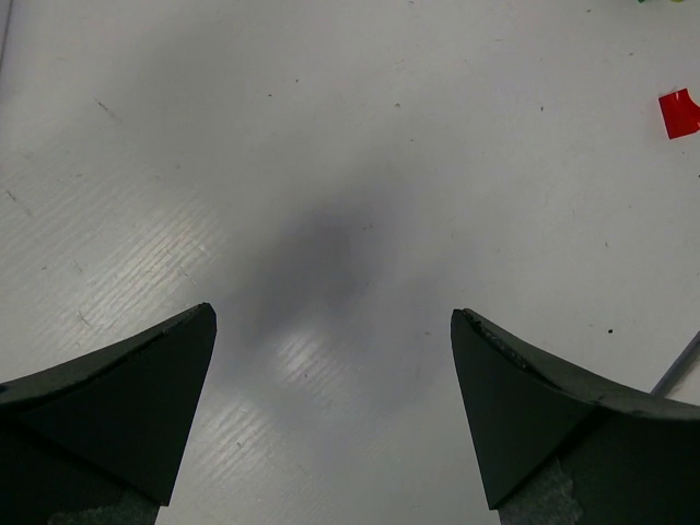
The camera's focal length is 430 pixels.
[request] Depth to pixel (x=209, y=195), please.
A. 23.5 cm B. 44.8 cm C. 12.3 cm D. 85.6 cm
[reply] A.
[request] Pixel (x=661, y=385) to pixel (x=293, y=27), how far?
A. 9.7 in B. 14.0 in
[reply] B.
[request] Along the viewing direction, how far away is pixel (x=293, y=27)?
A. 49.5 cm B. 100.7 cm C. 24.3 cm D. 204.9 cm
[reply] C.
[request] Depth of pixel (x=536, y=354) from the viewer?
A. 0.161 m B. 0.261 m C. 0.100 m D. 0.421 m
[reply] C.
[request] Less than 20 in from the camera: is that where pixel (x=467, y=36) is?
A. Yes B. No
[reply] A.
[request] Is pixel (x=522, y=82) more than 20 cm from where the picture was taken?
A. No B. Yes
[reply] B.
